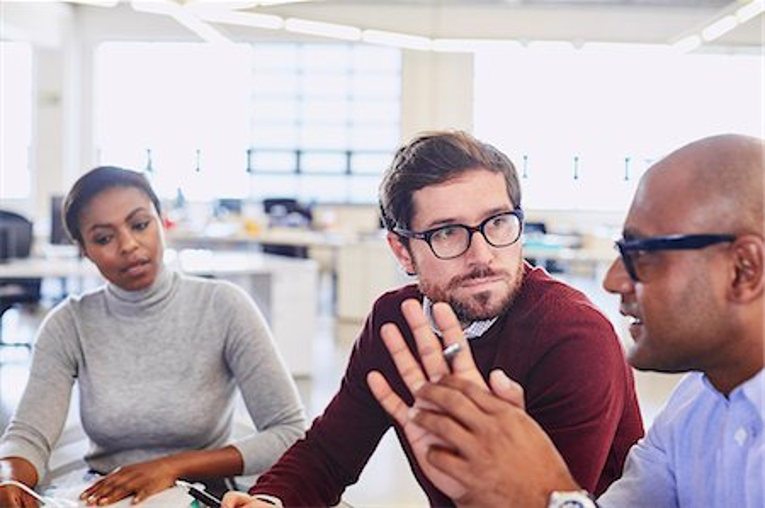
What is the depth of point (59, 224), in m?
6.723
